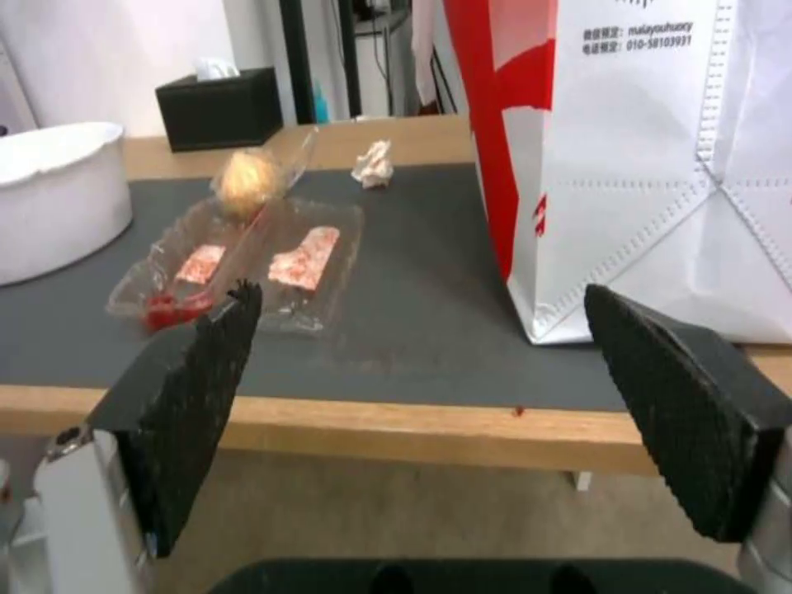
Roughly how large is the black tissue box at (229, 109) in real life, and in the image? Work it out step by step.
Actual size ≈ 23.1 cm
Edge pixels: (162, 116), (279, 104)
Size in pixels = sqrt((279 - 162)^2 + (116 - 104)^2) = 118 px
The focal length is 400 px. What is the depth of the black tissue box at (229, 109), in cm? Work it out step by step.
Distance = focal length * actual size / size in pixels = 400 * 23.1 / 118 = 78.3 cm
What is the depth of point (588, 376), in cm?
28.0
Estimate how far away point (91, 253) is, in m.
0.505
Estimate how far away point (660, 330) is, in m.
0.093
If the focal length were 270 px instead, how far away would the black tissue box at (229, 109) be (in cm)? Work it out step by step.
Distance = focal length * actual size / size in pixels = 270 * 23.1 / 118 = 52.9 cm
